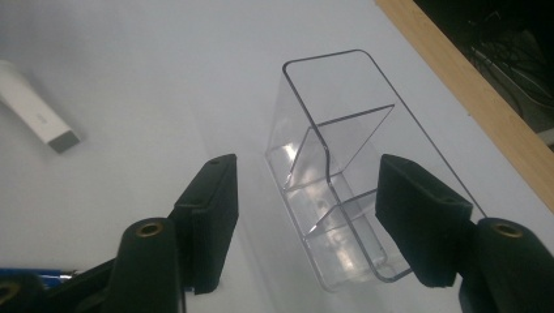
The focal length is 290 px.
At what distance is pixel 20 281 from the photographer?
53 millimetres

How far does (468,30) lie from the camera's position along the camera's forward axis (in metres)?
1.529

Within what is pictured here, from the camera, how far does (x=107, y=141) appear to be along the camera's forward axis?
233mm

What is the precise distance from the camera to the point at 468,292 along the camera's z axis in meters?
0.063

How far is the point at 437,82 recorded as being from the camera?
335 millimetres

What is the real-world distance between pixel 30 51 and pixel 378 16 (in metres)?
0.399

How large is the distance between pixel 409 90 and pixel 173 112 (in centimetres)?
25.6

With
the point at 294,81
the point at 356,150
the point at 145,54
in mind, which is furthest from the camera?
the point at 145,54

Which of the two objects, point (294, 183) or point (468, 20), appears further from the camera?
point (468, 20)

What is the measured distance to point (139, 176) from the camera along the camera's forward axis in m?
0.223

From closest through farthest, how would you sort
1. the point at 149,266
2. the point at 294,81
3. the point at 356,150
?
the point at 149,266, the point at 294,81, the point at 356,150

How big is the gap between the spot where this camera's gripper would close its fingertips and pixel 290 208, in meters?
0.120

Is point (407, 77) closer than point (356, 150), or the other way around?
point (356, 150)

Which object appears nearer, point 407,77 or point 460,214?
point 460,214

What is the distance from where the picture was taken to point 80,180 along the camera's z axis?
21.4 cm

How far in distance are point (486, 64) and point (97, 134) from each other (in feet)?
6.306

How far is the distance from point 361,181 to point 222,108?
0.142 m

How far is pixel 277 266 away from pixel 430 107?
24.2 centimetres

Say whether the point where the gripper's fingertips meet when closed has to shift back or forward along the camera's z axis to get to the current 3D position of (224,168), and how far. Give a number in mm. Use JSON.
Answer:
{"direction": "back", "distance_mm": 26}

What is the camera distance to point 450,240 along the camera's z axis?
0.228 ft

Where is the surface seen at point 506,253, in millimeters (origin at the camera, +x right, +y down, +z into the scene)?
(46, 20, 57)

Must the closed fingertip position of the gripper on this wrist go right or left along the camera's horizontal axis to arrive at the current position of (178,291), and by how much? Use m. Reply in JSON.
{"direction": "left", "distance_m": 0.026}

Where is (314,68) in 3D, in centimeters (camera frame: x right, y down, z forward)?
(2.3, -5.5, 17.9)

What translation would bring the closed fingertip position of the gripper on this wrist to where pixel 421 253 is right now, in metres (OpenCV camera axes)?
(0.030, 0.020, -0.035)

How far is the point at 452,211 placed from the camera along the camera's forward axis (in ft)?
0.224

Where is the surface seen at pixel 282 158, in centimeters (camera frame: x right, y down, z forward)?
(0.4, 0.2, 21.2)

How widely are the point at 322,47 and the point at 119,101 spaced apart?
225 mm
